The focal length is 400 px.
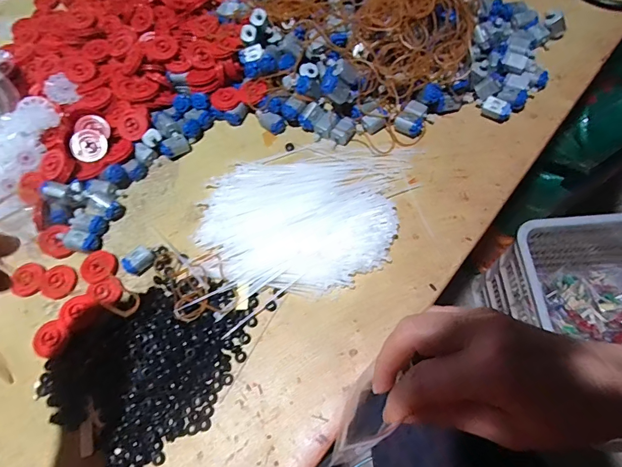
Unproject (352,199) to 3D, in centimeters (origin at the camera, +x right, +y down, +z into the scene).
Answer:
(3.9, -3.2, 38.2)

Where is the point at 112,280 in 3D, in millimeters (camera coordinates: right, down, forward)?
(-184, 43, 374)

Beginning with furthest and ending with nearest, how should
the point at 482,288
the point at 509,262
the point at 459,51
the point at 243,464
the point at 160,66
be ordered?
1. the point at 482,288
2. the point at 509,262
3. the point at 160,66
4. the point at 459,51
5. the point at 243,464

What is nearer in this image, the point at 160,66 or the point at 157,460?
the point at 157,460

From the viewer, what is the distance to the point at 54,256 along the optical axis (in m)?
0.39

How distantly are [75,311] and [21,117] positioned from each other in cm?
21.8

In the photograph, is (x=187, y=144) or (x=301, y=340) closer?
(x=301, y=340)

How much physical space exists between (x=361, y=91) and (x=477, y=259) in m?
0.78

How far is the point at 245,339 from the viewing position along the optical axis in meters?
0.34

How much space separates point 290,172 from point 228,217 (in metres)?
0.08

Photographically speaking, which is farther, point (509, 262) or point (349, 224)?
point (509, 262)

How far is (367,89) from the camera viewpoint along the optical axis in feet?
1.38

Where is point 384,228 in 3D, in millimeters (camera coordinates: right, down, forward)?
(66, -4, 361)

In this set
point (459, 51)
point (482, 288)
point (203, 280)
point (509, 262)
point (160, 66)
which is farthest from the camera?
point (482, 288)

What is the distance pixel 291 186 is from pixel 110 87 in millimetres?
238

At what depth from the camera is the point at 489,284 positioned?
38.34 inches

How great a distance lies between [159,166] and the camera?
43.4cm

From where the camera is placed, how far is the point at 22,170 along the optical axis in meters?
0.41

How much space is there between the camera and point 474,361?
0.21m

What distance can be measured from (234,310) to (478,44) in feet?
1.23

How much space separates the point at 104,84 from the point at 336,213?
30.7 centimetres

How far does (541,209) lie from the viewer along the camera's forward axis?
786mm

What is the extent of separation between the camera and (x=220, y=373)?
0.33m
